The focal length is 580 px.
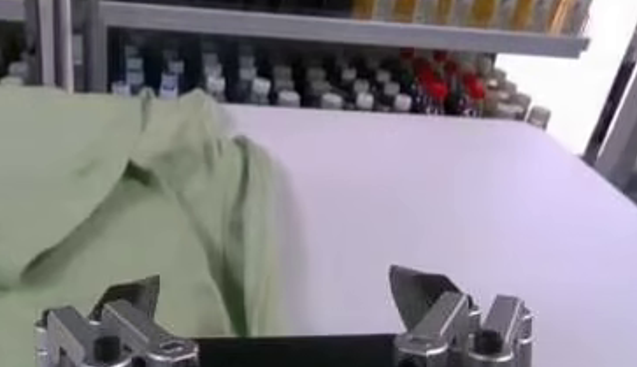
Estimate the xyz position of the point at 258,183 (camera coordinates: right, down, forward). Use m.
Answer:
(-0.038, 0.000, 0.357)

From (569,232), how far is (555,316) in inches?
3.52

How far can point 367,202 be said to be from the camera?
37.2cm

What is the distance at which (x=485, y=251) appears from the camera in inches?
13.69

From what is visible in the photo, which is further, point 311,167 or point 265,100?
point 265,100

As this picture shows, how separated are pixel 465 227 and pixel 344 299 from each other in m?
0.111

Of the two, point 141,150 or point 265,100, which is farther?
point 265,100

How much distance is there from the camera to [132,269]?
289 mm

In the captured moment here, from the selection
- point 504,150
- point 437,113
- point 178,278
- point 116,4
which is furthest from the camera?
point 437,113

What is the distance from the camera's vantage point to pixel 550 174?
452 millimetres

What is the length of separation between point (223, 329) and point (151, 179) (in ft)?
0.417

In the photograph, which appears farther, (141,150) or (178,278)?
(141,150)

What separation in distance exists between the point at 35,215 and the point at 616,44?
180.4 centimetres

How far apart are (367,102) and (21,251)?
86.8cm

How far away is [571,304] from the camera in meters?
0.320

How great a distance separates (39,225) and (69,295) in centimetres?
5.0

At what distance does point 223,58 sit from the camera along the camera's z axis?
45.36 inches

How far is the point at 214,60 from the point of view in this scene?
3.653 feet

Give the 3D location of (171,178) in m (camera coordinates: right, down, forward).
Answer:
(-0.093, -0.003, 0.356)

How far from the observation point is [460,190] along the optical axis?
406mm

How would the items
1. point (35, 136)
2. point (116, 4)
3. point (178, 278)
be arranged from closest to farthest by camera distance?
1. point (178, 278)
2. point (35, 136)
3. point (116, 4)

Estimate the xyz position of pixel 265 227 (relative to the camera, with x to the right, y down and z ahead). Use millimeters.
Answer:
(-30, 24, 324)

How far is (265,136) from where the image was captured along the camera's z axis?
1.412ft
